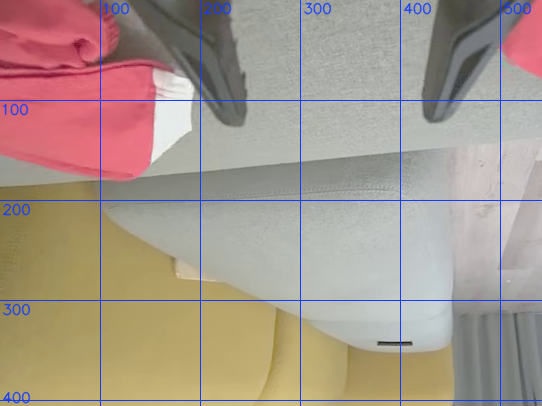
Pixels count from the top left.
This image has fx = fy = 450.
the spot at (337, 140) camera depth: 41.1 cm
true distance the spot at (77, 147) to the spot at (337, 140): 21.4 cm
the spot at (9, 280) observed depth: 72.8 cm
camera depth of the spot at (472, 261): 208.1 cm
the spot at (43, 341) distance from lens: 76.9 cm
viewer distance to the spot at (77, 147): 30.3 cm
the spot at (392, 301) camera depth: 113.5 cm
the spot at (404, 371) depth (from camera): 269.0 cm
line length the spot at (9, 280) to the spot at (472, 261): 191.6 cm
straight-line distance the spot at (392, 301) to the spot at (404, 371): 179.3 cm
